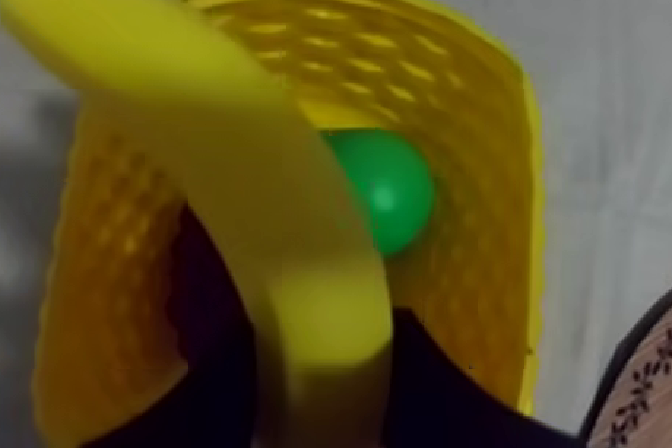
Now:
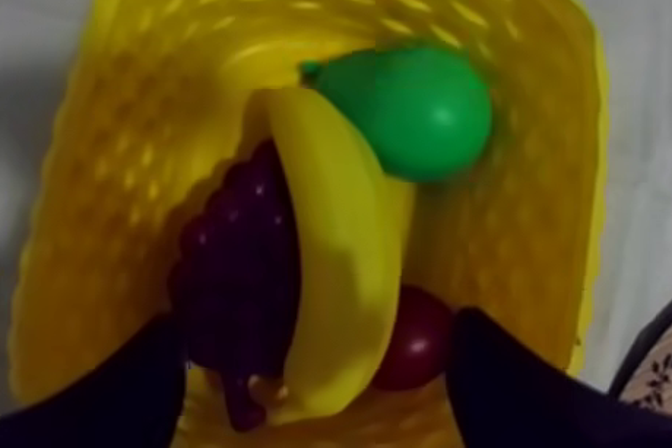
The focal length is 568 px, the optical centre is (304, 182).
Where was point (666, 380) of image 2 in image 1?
[649, 386]
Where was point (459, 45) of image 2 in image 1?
[413, 99]
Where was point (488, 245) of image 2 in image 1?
[453, 277]
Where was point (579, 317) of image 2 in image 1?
[530, 328]
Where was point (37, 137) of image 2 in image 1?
[44, 213]
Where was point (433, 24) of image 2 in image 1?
[387, 83]
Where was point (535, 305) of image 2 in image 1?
[494, 324]
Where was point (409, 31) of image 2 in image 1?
[369, 91]
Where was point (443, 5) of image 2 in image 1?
[392, 65]
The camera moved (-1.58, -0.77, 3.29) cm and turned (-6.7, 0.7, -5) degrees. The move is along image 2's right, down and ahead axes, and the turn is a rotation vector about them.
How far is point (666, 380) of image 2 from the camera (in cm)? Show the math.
In image 1: (649, 386)
Lens distortion: too large to triangulate
Depth ≈ 27.8 cm
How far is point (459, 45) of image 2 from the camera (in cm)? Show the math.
In image 1: (413, 99)
Lens distortion: too large to triangulate
Depth ≈ 27.2 cm
